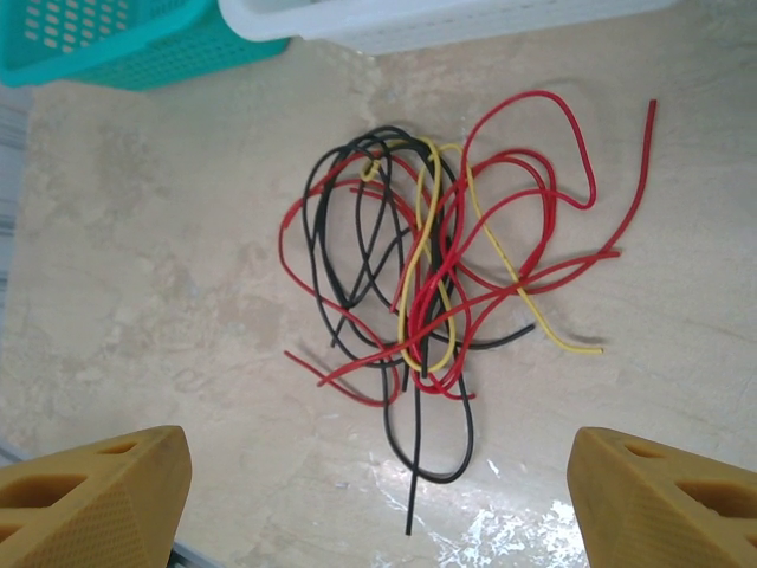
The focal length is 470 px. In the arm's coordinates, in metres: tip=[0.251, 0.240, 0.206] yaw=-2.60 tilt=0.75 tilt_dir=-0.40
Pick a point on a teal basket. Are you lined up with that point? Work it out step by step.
Teal basket: pixel (122, 44)
Going straight down, the gripper lands at: (545, 375)
Error right in the picture: about -0.235 m
Error up in the picture: about 0.209 m
Picture right, in the arm's axes = (cos(yaw), sin(yaw)) = (cos(-2.60), sin(-2.60)) = (-0.857, -0.516)
Picture up, in the arm's axes = (-sin(yaw), cos(yaw)) = (0.516, -0.857)
Move = error right * picture right + error up * picture up = -0.235 * (-0.857, -0.516) + 0.209 * (0.516, -0.857) = (0.309, -0.058) m
Target = tip + move = (0.251, 0.240) + (0.309, -0.058) = (0.560, 0.182) m
Length of the move = sqrt(0.309^2 + (-0.058)^2) = 0.314 m
Lined up (within 0.02 m)? 0.314 >= 0.02, so no
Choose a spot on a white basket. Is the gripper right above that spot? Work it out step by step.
White basket: pixel (369, 26)
Going straight down, the gripper lands at: (545, 375)
Error right in the picture: about -0.054 m
Error up in the picture: about 0.164 m
Picture right, in the arm's axes = (cos(yaw), sin(yaw)) = (cos(-2.60), sin(-2.60)) = (-0.857, -0.516)
Picture up, in the arm's axes = (-sin(yaw), cos(yaw)) = (0.516, -0.857)
Move = error right * picture right + error up * picture up = -0.054 * (-0.857, -0.516) + 0.164 * (0.516, -0.857) = (0.131, -0.113) m
Target = tip + move = (0.251, 0.240) + (0.131, -0.113) = (0.382, 0.127) m
Length of the move = sqrt(0.131^2 + (-0.113)^2) = 0.173 m
Lined up (within 0.02 m)? 0.173 >= 0.02, so no
